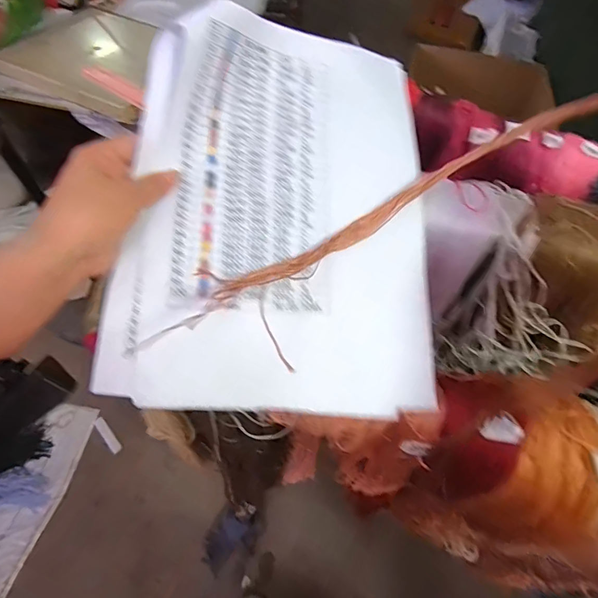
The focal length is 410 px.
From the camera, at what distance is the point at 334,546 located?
117.3 cm

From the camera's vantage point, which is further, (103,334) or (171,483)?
(171,483)

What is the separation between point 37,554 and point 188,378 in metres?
1.171

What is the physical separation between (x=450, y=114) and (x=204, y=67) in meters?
0.324

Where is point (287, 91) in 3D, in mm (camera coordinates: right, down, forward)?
(-10, -171, 330)

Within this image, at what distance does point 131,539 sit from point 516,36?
2.055 m

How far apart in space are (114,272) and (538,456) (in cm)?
32.3

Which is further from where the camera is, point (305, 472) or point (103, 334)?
point (305, 472)

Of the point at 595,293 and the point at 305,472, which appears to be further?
the point at 305,472

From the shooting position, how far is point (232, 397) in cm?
29.3

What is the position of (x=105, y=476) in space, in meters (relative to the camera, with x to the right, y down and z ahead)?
(-0.549, 0.500, 1.204)

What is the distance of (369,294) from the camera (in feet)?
1.031

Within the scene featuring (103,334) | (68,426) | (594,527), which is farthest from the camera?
(68,426)

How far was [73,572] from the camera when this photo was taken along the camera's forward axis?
3.557 feet

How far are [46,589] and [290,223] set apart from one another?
1236 millimetres

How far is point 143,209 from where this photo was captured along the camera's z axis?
294 millimetres

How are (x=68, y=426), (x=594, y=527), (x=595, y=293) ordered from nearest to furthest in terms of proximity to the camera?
(x=594, y=527) → (x=595, y=293) → (x=68, y=426)

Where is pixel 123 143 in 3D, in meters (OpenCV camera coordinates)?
(-0.123, -0.110, 0.280)

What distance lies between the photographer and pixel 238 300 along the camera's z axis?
0.295 metres

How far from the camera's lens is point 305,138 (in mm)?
328

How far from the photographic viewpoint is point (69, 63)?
1.209 metres

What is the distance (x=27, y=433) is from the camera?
124.8cm

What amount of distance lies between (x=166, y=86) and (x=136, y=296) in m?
0.151
